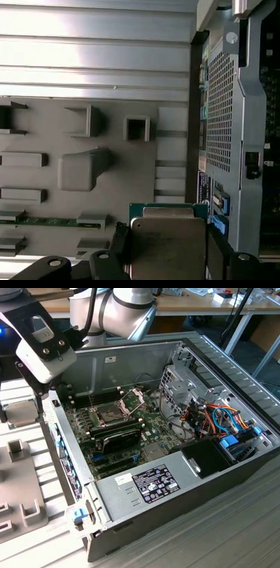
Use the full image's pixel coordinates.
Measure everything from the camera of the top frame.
Measured point to point, the open computer case @ column 236, row 112 and the grey plate @ column 135, row 181 are 190 mm apart.
Measured point to point, the grey fixture tray @ column 73, row 201 and the cpu @ column 165, row 249 are 234 mm apart.
Measured point to point, point column 253, row 11 and point column 274, row 137 are 186 mm apart.
Measured point to point, point column 177, row 128 and point column 109, row 201 are 133 mm apart.
Measured point to point, point column 181, row 79 and point column 27, row 61 are 205 mm apart.
The photo places the cpu @ column 165, row 249 at a depth of 150 mm.
Looking through the camera, the grey fixture tray @ column 73, row 201 is about 359 mm away.
